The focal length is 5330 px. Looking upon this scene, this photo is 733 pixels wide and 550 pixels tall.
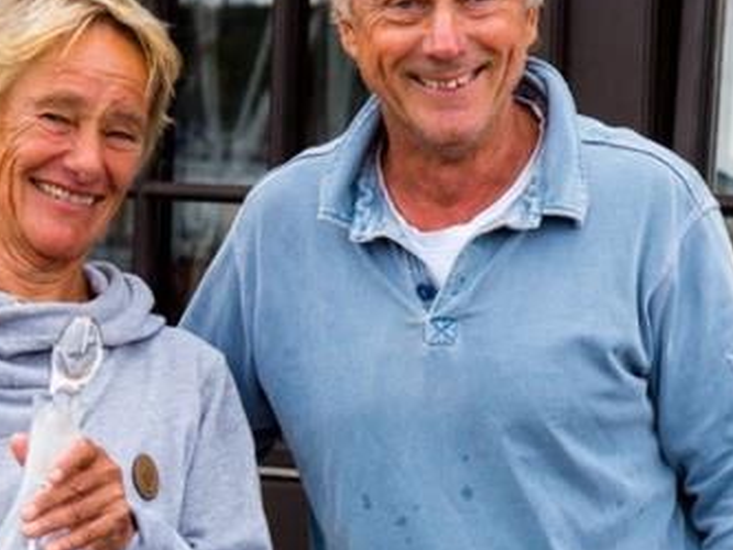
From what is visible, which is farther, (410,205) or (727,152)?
(727,152)

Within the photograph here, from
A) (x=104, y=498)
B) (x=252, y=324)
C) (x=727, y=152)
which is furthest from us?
(x=727, y=152)

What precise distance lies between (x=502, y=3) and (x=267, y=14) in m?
3.67

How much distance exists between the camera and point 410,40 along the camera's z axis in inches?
208

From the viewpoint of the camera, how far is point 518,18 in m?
5.37

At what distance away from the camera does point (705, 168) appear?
28.0ft

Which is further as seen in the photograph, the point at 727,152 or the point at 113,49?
the point at 727,152

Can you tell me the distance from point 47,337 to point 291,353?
17.9 inches

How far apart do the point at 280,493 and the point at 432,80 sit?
3.50m

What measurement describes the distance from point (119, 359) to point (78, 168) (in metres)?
0.19

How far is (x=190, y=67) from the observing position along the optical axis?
913 centimetres

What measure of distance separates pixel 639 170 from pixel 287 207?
0.47 meters

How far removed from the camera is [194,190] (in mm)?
8995

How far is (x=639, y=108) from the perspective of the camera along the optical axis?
27.7 feet

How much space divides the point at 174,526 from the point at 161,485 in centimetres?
5

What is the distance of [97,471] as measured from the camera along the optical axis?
475 centimetres

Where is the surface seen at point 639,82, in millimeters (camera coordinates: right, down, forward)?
(430, -304, 8428)

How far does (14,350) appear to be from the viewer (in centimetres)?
508

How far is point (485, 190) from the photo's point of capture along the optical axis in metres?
5.43

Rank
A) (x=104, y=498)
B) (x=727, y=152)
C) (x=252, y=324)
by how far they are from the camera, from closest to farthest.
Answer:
(x=104, y=498)
(x=252, y=324)
(x=727, y=152)

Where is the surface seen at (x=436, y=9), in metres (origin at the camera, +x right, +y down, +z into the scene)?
(0.07, -0.26, 5.29)

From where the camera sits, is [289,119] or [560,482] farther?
[289,119]

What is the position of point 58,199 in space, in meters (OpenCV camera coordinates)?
(-0.30, -0.07, 5.19)
